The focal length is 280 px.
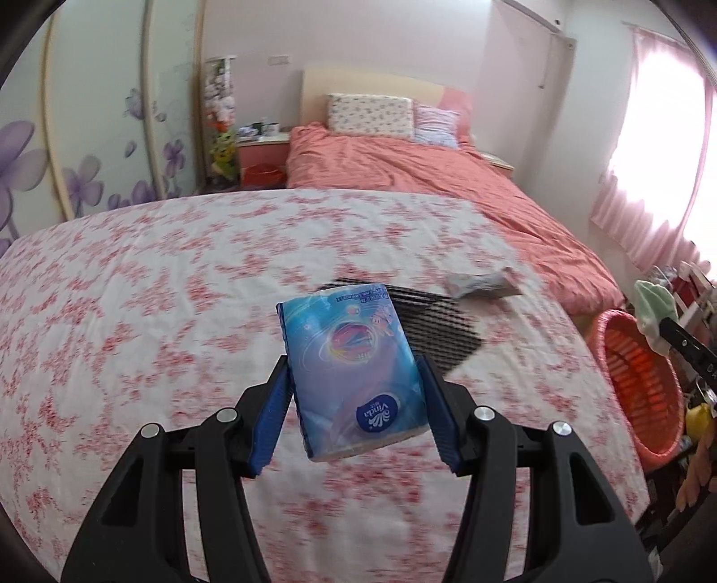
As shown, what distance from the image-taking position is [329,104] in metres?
1.760

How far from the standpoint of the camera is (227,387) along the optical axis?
178mm

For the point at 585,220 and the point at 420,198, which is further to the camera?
the point at 585,220

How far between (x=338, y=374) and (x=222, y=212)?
354mm

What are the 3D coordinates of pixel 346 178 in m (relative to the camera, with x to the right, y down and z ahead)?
(-0.047, -0.517, 1.177)

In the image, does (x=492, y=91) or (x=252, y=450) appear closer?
(x=252, y=450)

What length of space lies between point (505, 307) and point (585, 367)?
12.5 cm

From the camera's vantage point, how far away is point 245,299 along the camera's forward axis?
244 mm

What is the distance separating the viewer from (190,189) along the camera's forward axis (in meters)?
1.850

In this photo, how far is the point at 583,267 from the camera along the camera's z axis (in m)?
0.902

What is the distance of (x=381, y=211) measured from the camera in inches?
15.99

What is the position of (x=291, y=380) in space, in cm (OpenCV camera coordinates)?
(-2.6, 3.5, 10.4)

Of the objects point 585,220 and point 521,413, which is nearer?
point 521,413

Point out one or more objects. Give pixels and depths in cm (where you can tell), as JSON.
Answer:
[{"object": "bench", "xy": [134, 290], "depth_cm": 23.0}, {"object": "basket", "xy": [636, 380]}, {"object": "tissue pack", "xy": [351, 374], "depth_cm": 10.5}]

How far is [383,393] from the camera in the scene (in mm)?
102

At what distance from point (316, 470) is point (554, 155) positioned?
3399mm

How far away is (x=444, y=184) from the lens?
1328mm

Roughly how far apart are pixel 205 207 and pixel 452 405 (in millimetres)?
432
